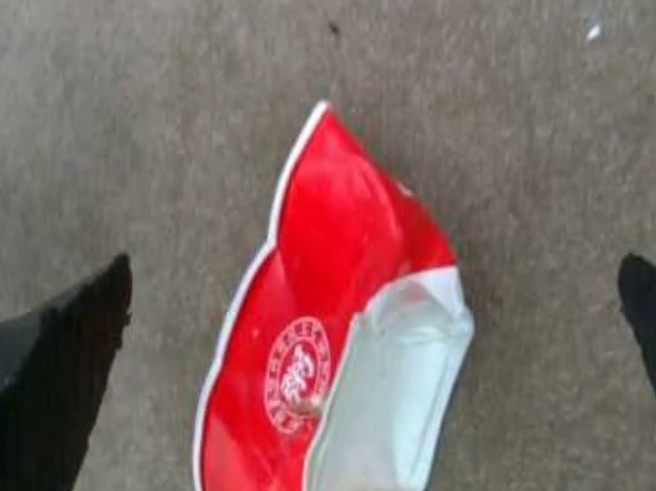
The depth of the beige floor at (601, 84) is 23.6 cm.
Depth-wise, of pixel (608, 175) and pixel (206, 82), the nearer is pixel (608, 175).
Depth comparison of pixel (33, 258) and pixel (358, 188): the farther is pixel (33, 258).
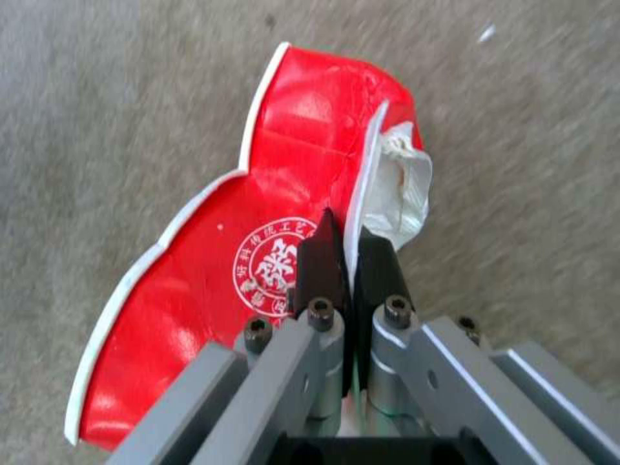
The depth of the crushed red cup at (259, 258) is 15.4 cm.
Depth-wise, of pixel (33, 334) and pixel (501, 323), the nearer is pixel (501, 323).
Depth comparison of pixel (433, 205) and pixel (63, 122): the farther is pixel (63, 122).
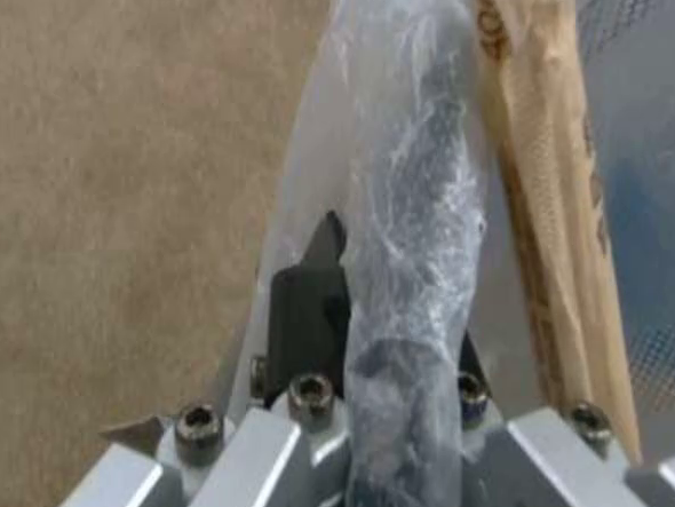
The depth of pixel (76, 427) is 38.8 cm.
Depth-wise, of pixel (672, 61) and pixel (63, 46), the nearer is pixel (672, 61).
Depth comparison of pixel (182, 112) and pixel (195, 366): the farther is pixel (182, 112).
